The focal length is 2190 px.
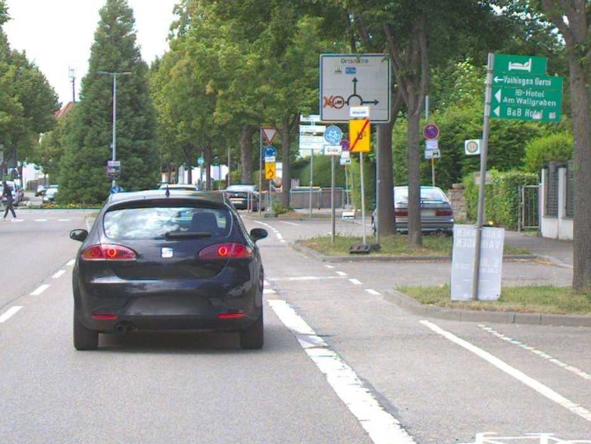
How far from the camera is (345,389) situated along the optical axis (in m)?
16.3

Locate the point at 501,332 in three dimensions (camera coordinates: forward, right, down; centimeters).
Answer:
(2244, 210, 112)

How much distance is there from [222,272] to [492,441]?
621cm

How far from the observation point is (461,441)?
42.7 ft

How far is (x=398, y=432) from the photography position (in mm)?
13388

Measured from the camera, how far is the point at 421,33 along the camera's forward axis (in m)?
44.0

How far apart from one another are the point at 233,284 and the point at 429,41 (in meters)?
27.8

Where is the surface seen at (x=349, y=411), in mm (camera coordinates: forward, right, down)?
(14700, 361, 1255)

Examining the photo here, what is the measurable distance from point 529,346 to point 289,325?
3643 millimetres

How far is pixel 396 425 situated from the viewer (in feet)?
45.3

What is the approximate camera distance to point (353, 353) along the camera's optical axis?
1961 cm

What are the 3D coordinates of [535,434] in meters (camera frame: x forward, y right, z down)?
(13.33, 1.45, 1.27)

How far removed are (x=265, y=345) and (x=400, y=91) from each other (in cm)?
2955

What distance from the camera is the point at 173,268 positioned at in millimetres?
18737

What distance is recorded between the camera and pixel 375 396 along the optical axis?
15.7 m

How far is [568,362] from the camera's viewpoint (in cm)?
1866

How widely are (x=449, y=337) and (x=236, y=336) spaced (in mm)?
2996

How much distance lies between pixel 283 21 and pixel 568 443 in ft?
129
